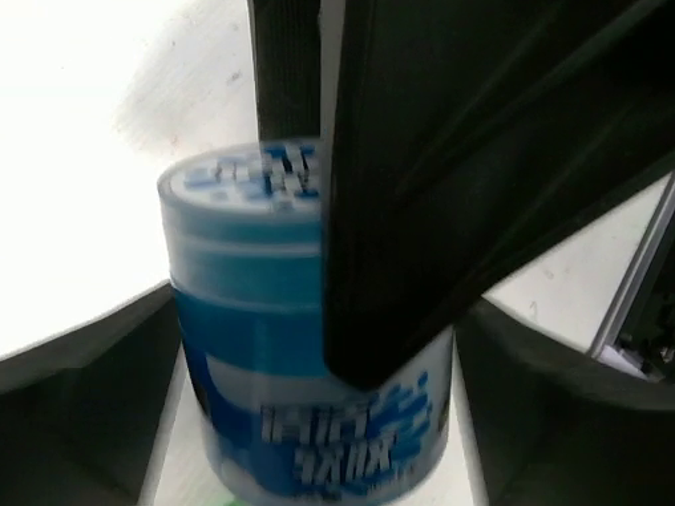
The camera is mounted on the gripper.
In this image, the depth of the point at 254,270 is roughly 9.0 centimeters.
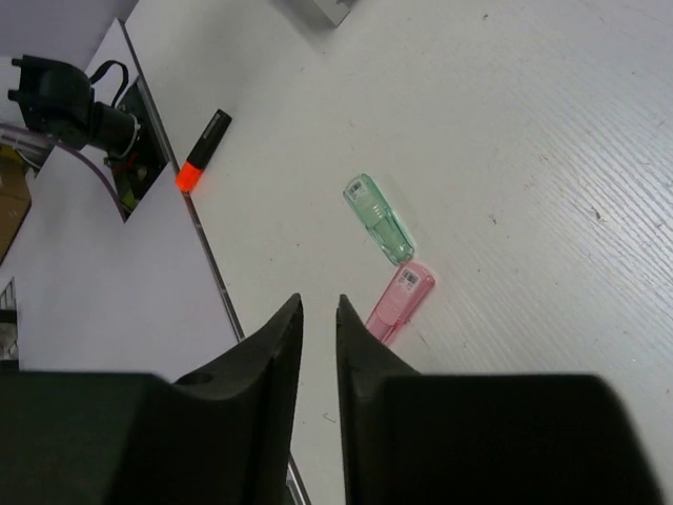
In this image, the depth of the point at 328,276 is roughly 35.9 centimeters.
